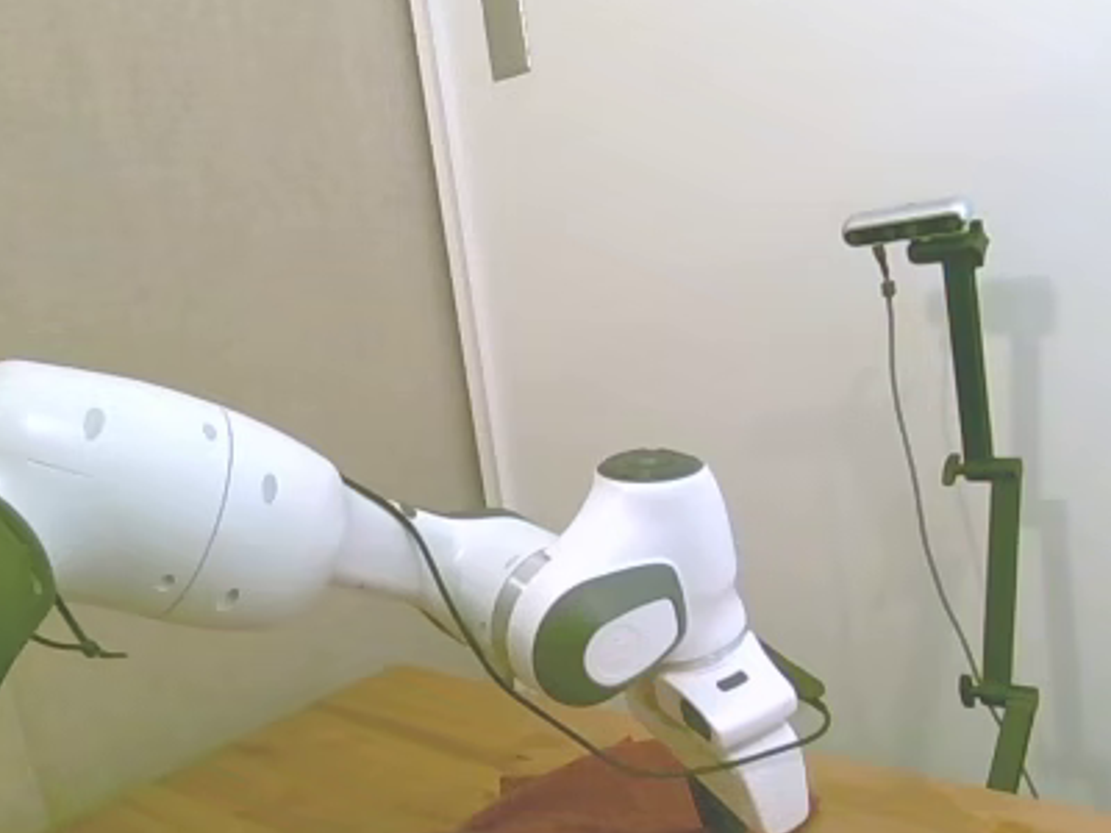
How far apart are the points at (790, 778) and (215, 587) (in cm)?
39.7
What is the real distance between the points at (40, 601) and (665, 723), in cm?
49.4
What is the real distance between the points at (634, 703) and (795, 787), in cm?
18.1
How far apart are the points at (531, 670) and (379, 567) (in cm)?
11.7
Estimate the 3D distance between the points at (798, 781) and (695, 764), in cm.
9.8
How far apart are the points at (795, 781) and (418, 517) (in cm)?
30.1
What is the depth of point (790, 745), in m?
0.709
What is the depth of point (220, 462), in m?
0.492
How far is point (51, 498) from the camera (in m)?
0.450
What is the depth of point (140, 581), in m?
0.485
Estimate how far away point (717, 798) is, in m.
0.800
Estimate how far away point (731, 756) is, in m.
0.704
